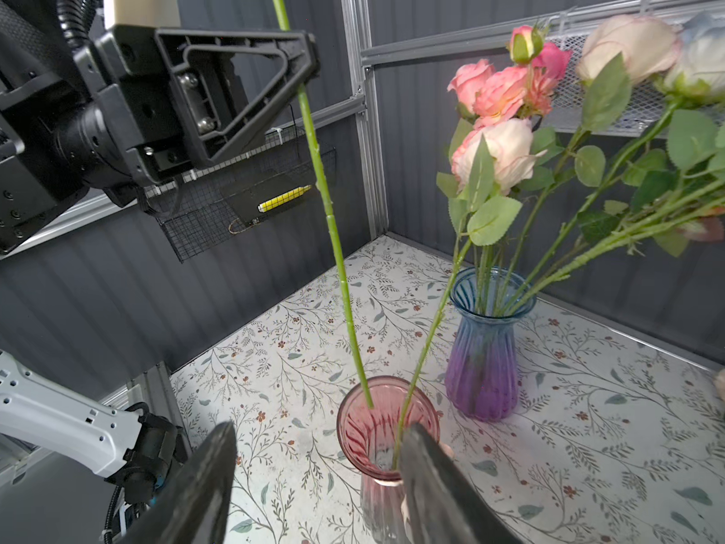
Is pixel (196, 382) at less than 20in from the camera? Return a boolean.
False
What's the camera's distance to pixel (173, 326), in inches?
Roughly 27.0in.
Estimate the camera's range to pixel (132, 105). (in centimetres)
Roughly 13.6cm.
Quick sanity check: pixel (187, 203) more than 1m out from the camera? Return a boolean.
False
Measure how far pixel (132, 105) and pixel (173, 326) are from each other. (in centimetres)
Roughly 68.0cm.
